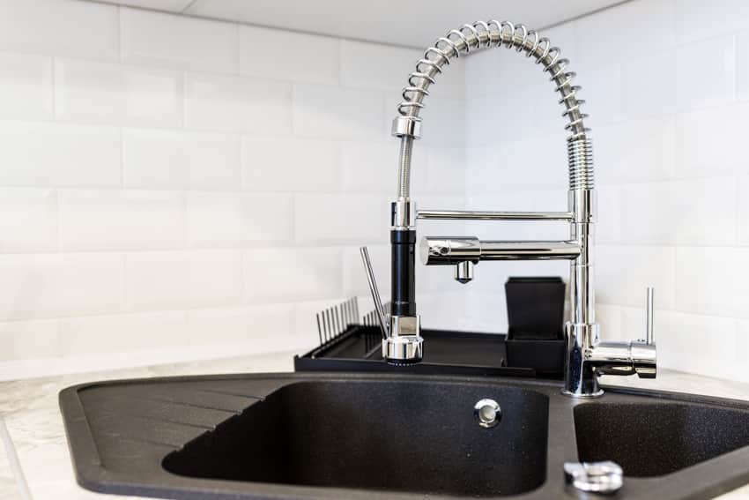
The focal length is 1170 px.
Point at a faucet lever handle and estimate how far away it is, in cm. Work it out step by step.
Location: (374, 292)
Edges: (362, 247), (387, 337)
Size in the image = sqrt((387 - 362)**2 + (337 - 247)**2) = 93 px
True size ~ 12.6 cm
Depth = focal length * true size / size in the image = 1170 * 12.6 / 93 = 158.5 cm
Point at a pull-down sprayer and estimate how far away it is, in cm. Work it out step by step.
Location: (478, 250)
Edges: (449, 31), (566, 393)
Size in the image = sqrt((566 - 449)**2 + (393 - 31)**2) = 380 px
True size ~ 48.2 cm
Depth = focal length * true size / size in the image = 1170 * 48.2 / 380 = 148.4 cm
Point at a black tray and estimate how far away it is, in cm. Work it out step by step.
Location: (434, 354)
Edges: (294, 356), (561, 359)
Size in the image = sqrt((561 - 294)**2 + (359 - 356)**2) = 267 px
True size ~ 39.7 cm
Depth = focal length * true size / size in the image = 1170 * 39.7 / 267 = 174.0 cm
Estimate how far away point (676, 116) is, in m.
1.75
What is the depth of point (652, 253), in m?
1.80
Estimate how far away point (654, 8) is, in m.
1.79
